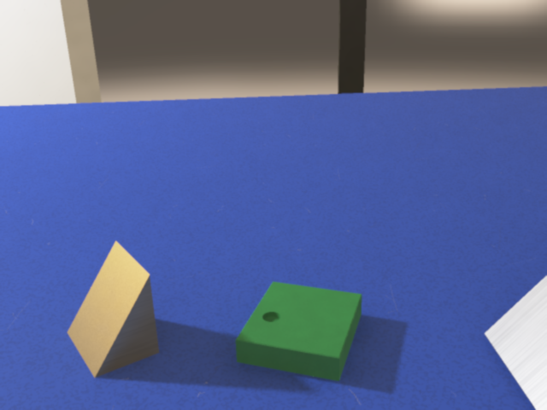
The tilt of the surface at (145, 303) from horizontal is 90 degrees.
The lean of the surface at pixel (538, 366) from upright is 41 degrees.
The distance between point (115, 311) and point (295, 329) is 10 centimeters.
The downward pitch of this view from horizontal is 23 degrees.
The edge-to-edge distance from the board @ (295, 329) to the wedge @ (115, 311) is 4 centimeters.
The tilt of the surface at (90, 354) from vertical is 36 degrees.
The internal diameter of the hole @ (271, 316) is 1 centimeter.
